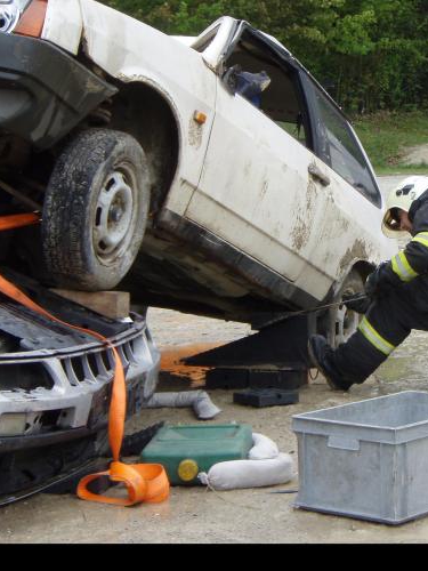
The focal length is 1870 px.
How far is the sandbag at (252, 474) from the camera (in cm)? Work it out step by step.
Opposite edges: (200, 480), (295, 465)
Physical size ≈ 37.5 cm
Size in the image = √((295 − 200)² + (480 − 465)²) = 96 px
Distance = focal length × physical size / size in the image = 1870 × 37.5 / 96 = 730.5 cm
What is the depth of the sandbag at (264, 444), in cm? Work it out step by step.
Opposite edges: (248, 451), (280, 451)
Physical size ≈ 13.0 cm
Size in the image = 280 − 248 = 32 px
Distance = focal length × physical size / size in the image = 1870 × 13.0 / 32 = 759.7 cm
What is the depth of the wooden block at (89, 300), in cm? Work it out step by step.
Opposite edges: (52, 291), (129, 294)
Physical size ≈ 32.2 cm
Size in the image = √((129 − 52)² + (294 − 291)²) = 77 px
Distance = focal length × physical size / size in the image = 1870 × 32.2 / 77 = 782.0 cm
